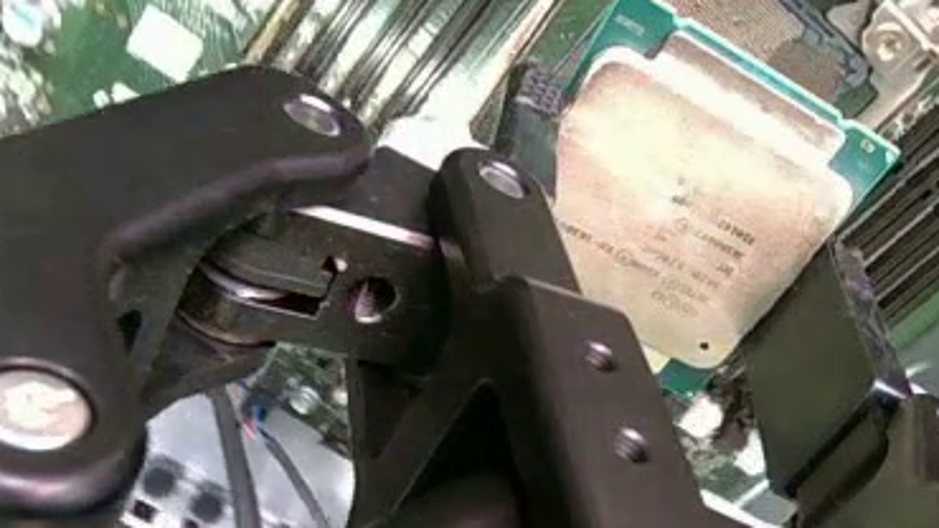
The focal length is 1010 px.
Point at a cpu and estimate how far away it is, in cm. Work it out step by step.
Location: (704, 214)
Edge pixels: (560, 111), (803, 268)
Span in the image = sqrt((803 - 560)^2 + (268 - 111)^2) = 289 px
Actual span ≈ 4.5 cm
Depth = focal length * actual span / span in the image = 1010 * 4.5 / 289 = 15.7 cm
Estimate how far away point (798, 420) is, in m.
0.143
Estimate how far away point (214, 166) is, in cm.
9.1
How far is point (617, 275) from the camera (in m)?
0.156
